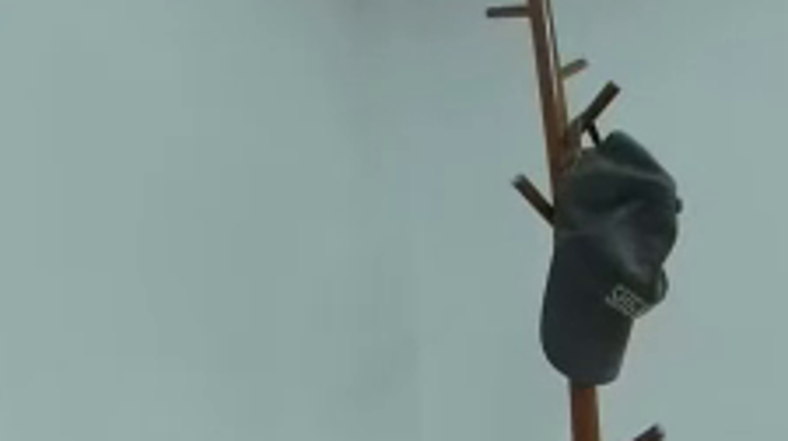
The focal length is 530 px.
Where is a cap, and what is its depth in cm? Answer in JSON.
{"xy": [621, 204], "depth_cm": 50.5}
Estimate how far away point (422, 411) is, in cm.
114.5
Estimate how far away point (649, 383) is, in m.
1.011
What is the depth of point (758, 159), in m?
1.029
